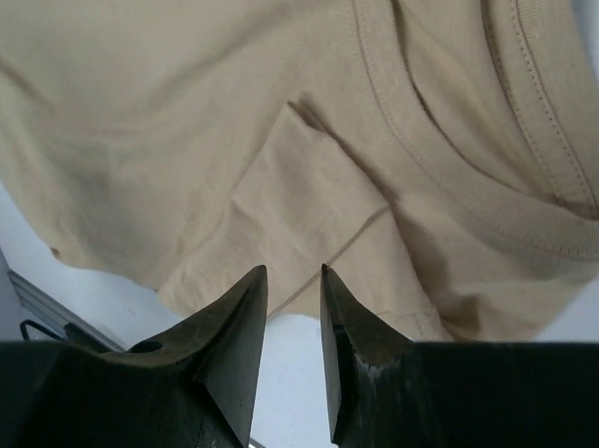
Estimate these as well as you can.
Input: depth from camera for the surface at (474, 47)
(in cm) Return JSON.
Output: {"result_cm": 13.6}
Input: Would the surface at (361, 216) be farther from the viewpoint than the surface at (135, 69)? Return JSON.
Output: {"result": false}
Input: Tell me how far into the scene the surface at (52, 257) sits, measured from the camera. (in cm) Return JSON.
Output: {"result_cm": 51.9}
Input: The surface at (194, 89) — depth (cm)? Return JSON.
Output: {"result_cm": 22.9}
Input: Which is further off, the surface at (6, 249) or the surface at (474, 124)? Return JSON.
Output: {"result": "surface at (6, 249)"}
